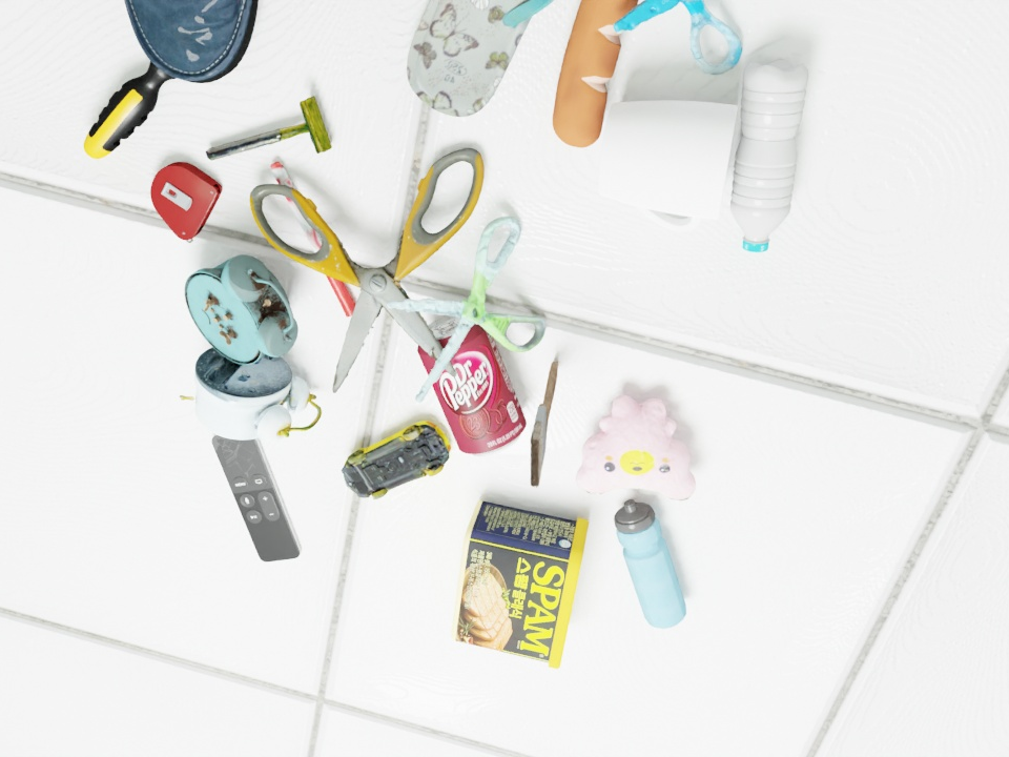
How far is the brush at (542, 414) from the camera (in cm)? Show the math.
Edges: (553, 358), (532, 486)
True span parallel to the image plane ≈ 10.3 cm
Span in the image = √((553 − 532)² + (486 − 358)²) = 130 px
Focal length ≈ 960 px
Distance = focal length × true span ÷ span in the image = 960 × 10.3 ÷ 130 = 76.1 cm
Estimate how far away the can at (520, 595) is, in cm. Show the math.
Edges: (533, 510), (504, 652)
True span parallel to the image plane ≈ 13.4 cm
Span in the image = √((533 − 504)² + (652 − 510)²) = 145 px
Distance = focal length × true span ÷ span in the image = 960 × 13.4 ÷ 145 = 88.7 cm
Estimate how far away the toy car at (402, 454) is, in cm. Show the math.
Edges: (347, 485), (447, 437)
True span parallel to the image plane ≈ 10.1 cm
Span in the image = √((447 − 347)² + (485 − 437)²) = 111 px
Distance = focal length × true span ÷ span in the image = 960 × 10.1 ÷ 111 = 87.4 cm
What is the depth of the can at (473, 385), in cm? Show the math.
Edges: (444, 317), (493, 450)
True span parallel to the image plane ≈ 12.0 cm
Span in the image = √((493 − 444)² + (450 − 317)²) = 142 px
Distance = focal length × true span ÷ span in the image = 960 × 12.0 ÷ 142 = 81.1 cm
